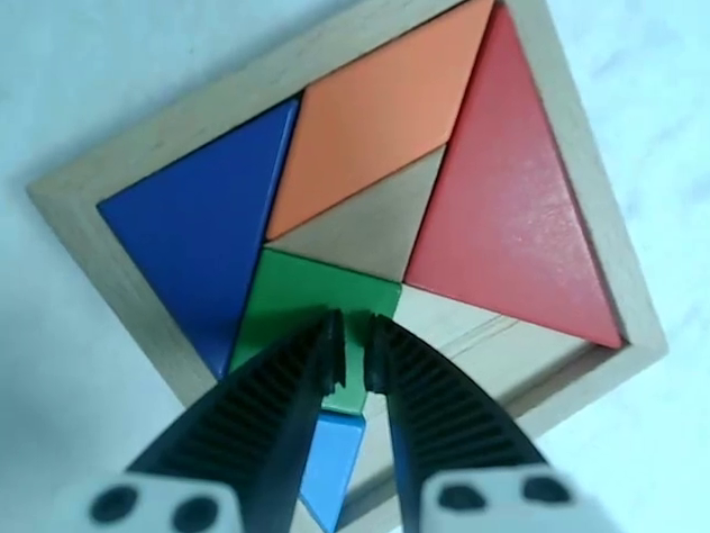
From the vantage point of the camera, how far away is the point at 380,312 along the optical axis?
125 millimetres

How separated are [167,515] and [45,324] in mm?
74

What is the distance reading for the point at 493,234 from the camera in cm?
12.8

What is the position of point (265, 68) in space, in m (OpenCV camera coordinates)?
(-0.019, -0.043, 0.110)

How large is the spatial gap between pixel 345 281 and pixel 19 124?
3.11 inches

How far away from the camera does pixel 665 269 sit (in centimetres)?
15.2

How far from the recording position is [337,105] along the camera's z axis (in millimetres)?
114

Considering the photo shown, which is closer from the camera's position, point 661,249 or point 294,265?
point 294,265

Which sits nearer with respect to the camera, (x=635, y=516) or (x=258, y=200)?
(x=258, y=200)

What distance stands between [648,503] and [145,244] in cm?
17.8

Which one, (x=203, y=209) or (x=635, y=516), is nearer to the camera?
(x=203, y=209)

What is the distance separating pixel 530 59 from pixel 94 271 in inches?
4.37

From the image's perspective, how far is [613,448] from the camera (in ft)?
0.529

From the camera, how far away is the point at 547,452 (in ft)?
0.513

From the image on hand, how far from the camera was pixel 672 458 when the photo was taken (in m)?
0.167

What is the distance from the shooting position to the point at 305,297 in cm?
12.0

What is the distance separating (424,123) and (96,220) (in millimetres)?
76

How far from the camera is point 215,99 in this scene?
4.32 inches

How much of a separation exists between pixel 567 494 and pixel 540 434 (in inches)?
3.06

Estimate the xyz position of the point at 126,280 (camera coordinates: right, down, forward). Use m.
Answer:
(-0.050, 0.003, 0.113)

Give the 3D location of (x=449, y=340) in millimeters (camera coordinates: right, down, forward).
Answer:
(26, 20, 139)
